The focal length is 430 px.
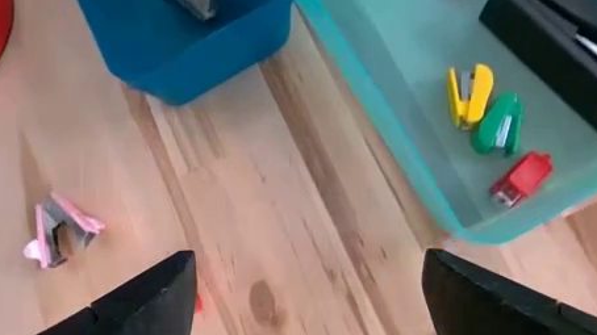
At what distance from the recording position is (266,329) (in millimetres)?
280

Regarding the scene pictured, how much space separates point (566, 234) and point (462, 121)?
0.096 meters

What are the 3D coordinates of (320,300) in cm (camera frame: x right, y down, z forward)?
(1.4, 8.9, 28.1)

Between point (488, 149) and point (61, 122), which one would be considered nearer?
point (488, 149)

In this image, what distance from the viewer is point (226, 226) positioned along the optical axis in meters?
0.298

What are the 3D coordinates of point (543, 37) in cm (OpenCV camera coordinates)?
(15.3, -8.1, 27.9)

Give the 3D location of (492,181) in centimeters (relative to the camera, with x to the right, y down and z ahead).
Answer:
(12.7, 1.0, 28.7)

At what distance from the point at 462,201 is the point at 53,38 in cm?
34.7

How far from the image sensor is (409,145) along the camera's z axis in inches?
11.74

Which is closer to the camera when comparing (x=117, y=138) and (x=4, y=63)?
(x=117, y=138)

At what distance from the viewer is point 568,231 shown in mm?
275

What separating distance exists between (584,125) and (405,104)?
0.114 meters

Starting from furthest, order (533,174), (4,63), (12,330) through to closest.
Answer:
1. (4,63)
2. (12,330)
3. (533,174)

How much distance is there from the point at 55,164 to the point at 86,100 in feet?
0.186

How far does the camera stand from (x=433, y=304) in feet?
0.333

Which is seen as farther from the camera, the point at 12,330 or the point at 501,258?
the point at 12,330

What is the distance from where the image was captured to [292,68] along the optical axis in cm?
32.1

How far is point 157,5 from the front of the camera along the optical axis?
1.134 feet

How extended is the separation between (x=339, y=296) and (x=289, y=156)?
0.335ft

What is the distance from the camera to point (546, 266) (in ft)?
0.890

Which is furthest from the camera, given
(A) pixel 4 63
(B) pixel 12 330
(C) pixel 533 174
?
(A) pixel 4 63

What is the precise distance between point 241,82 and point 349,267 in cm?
15.7

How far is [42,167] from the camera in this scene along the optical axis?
32.5cm
